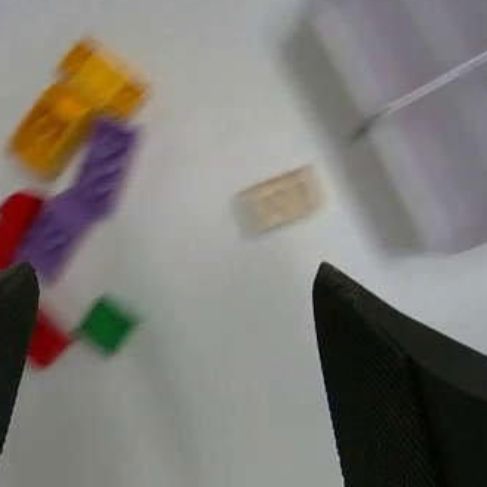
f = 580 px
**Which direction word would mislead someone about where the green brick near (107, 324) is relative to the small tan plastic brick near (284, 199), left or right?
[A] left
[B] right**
[B] right

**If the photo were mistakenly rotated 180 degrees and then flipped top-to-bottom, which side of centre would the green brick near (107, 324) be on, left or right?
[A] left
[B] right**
[B] right

